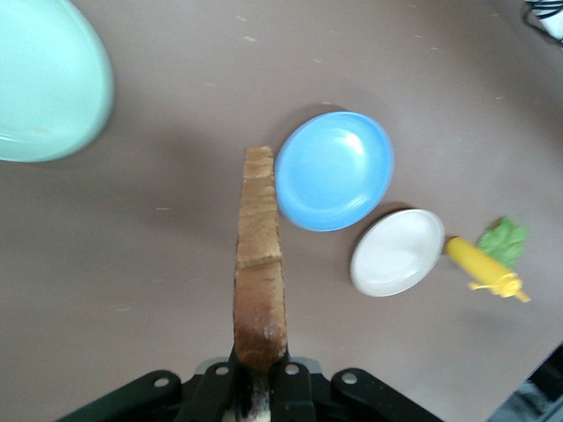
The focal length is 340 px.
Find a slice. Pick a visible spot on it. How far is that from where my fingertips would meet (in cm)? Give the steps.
Where the fingertips would meet: at (262, 343), depth ≈ 16.4 cm
Slice: at (259, 272), depth ≈ 12.4 cm
Forward = object depth − fingertip depth = 12.4 − 16.4 = -4.0 cm
Right of the fingertips ≈ 0.1 cm
Down from the fingertips ≈ -4.1 cm
Straight-line distance = √(forward² + right² + down²) = √((-4.0)² + 0.1² + (-4.1)²) = 5.7 cm
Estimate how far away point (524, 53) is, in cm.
57.1
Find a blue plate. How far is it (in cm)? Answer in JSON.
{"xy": [334, 170], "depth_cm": 54.9}
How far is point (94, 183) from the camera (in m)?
0.46
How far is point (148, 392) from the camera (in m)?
0.10
